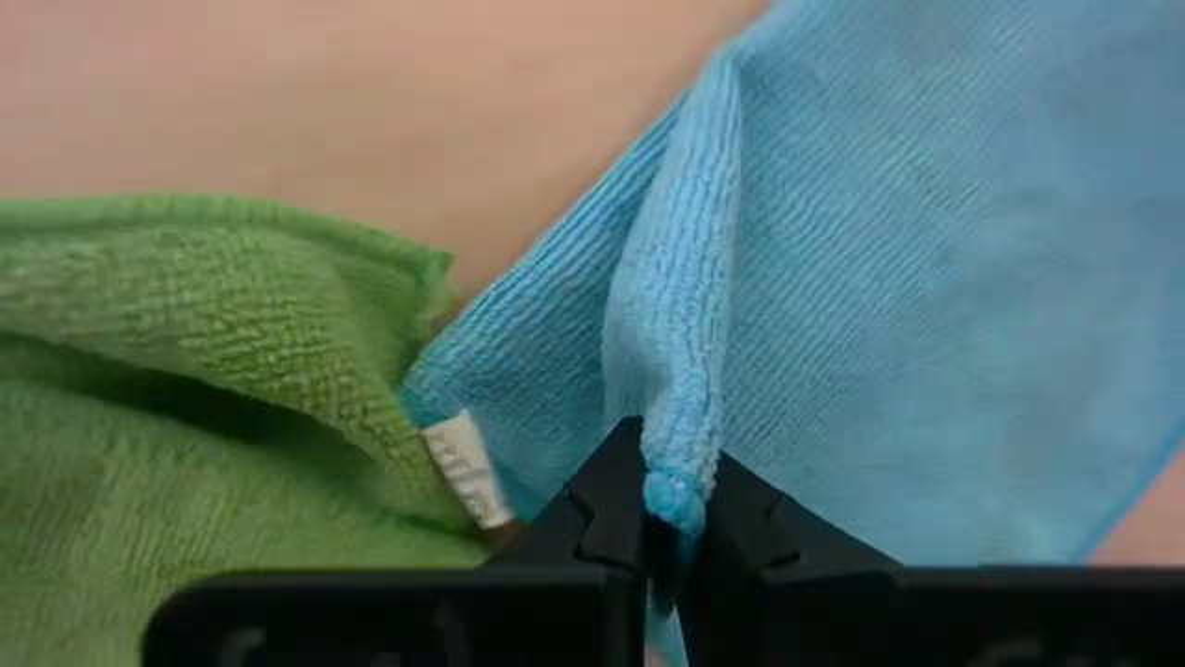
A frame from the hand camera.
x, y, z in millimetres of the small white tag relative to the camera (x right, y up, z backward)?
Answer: (-26, -18, -111)
